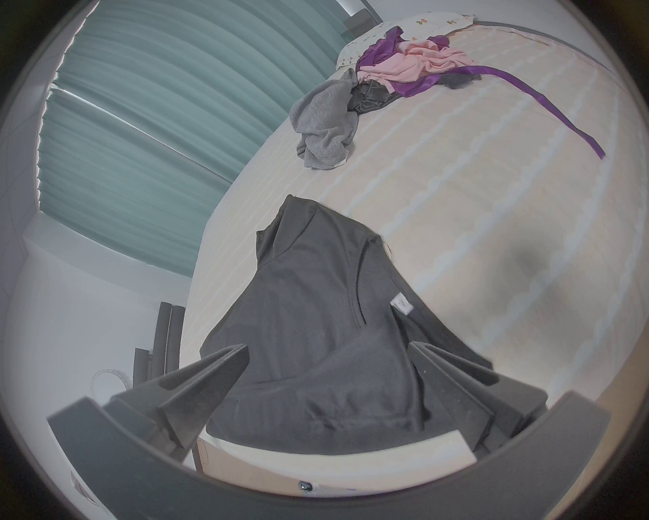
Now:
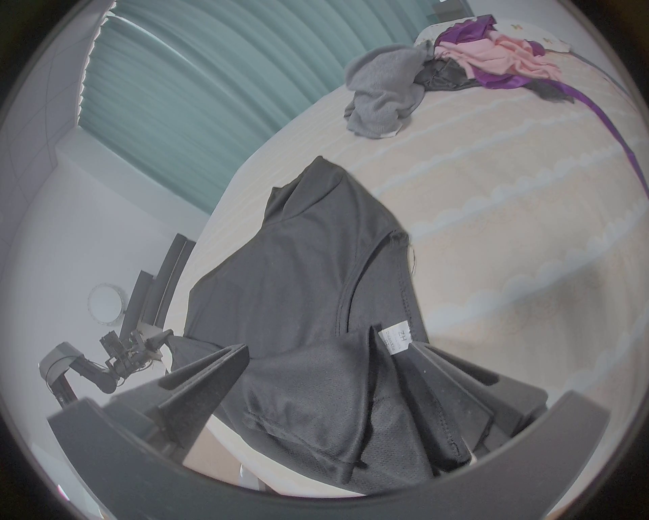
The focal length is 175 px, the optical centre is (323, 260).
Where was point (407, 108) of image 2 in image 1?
[348, 136]
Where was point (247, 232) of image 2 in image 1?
[244, 277]
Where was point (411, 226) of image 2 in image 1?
[380, 229]
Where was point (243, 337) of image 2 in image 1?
[275, 365]
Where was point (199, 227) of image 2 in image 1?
[182, 290]
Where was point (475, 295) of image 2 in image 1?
[439, 257]
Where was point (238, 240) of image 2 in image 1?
[236, 287]
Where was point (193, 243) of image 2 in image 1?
[180, 307]
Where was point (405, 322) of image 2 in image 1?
[400, 293]
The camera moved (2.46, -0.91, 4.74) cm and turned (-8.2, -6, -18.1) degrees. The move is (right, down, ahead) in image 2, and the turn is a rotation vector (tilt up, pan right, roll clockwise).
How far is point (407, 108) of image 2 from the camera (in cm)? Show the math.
Match in image 1: (348, 136)
Lens distortion: too large to triangulate
Depth by eye ≈ 22.2 cm
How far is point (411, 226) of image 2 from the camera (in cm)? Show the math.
Match in image 1: (380, 229)
Lens distortion: small
With the camera's turn undone = (380, 229) rotated by (8.2, 6, 18.1) degrees = (414, 225)
Parallax in x = 414 - 411 = 3 px, too small to triangulate
Depth by eye ≈ 15.0 cm
